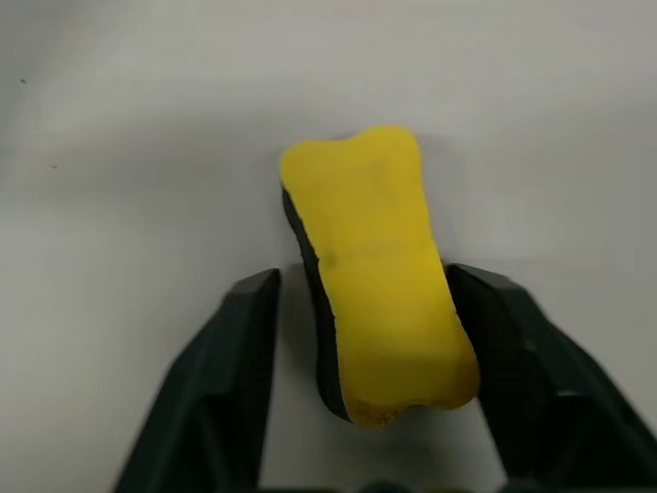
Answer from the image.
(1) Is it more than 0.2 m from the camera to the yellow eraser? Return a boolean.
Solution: False
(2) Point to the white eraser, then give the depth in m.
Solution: Not in view.
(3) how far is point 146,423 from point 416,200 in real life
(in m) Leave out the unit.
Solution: 0.077
